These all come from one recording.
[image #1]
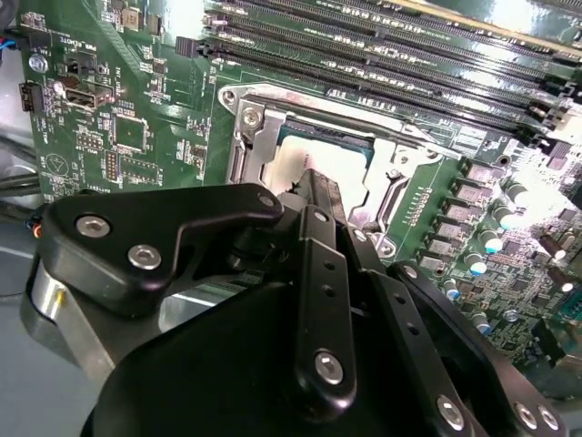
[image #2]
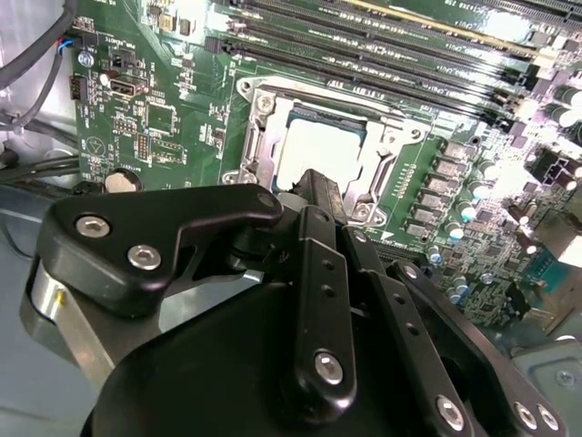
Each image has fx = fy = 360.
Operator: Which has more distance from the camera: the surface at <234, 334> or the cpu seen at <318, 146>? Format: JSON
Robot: {"value": "cpu seen at <318, 146>"}
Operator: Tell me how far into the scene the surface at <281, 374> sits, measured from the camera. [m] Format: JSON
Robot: {"value_m": 0.066}
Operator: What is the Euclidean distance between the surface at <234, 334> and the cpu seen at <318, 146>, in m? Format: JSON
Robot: {"value_m": 0.141}
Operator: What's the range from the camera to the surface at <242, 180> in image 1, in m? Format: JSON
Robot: {"value_m": 0.173}
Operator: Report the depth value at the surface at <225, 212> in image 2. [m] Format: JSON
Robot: {"value_m": 0.100}
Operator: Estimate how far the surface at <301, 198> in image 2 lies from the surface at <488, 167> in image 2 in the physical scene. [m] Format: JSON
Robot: {"value_m": 0.116}
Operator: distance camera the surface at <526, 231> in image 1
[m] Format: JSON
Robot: {"value_m": 0.177}
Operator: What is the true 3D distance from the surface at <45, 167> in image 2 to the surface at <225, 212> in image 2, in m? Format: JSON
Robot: {"value_m": 0.205}
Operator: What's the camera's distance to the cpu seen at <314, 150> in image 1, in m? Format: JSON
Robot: {"value_m": 0.161}
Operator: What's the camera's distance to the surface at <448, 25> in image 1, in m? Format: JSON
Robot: {"value_m": 0.135}
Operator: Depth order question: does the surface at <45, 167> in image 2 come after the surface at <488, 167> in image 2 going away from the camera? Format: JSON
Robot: {"value": true}
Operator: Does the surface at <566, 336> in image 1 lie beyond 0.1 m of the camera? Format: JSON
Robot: {"value": true}
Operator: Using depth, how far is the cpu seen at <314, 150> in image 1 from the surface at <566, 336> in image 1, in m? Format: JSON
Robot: {"value_m": 0.172}
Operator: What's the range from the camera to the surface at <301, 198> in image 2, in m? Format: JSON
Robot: {"value_m": 0.141}
